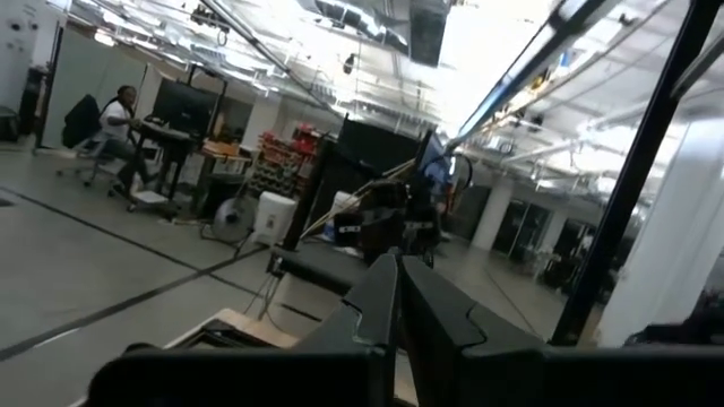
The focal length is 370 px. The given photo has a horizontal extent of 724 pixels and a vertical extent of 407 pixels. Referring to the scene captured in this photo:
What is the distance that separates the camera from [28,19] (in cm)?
371.8

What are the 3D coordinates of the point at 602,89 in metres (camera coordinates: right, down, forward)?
(1.471, -0.727, 2.249)

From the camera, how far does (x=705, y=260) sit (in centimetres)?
278.1

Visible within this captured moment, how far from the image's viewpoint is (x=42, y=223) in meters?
2.873

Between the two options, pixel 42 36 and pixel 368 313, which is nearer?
pixel 368 313

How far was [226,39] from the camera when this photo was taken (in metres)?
4.109

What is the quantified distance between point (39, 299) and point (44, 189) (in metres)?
2.099

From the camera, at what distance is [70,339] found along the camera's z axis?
5.902 ft

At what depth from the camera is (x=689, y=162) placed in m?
3.028

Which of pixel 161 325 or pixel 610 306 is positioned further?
pixel 610 306

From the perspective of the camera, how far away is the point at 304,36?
12.180 ft

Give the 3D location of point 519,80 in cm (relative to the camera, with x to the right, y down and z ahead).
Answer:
(78.8, -64.4, 185.6)

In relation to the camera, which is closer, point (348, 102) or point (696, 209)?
point (696, 209)

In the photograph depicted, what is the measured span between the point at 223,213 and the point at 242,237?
0.320 metres

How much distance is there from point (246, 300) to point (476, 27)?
2379 mm

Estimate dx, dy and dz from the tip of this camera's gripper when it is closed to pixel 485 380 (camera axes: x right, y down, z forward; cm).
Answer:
(0.6, 0.4, -6.1)

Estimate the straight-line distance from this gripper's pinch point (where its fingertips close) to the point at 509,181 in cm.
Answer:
431.5

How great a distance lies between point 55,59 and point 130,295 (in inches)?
131.19

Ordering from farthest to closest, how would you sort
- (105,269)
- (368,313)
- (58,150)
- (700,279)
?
(58,150) → (700,279) → (105,269) → (368,313)

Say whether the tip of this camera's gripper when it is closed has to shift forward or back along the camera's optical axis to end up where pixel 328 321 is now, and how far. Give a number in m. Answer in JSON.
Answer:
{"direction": "back", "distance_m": 0.043}

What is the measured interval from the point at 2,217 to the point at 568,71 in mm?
4115

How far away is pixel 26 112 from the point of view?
13.377ft

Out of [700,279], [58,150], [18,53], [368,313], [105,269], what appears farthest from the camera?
[58,150]

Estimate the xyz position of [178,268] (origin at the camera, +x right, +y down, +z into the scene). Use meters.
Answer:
(-1.438, 0.473, 2.801)

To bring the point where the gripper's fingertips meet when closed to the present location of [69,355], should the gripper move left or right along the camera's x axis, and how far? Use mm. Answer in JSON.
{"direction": "left", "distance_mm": 1400}

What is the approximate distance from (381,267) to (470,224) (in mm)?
4328

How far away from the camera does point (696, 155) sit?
2.965 metres
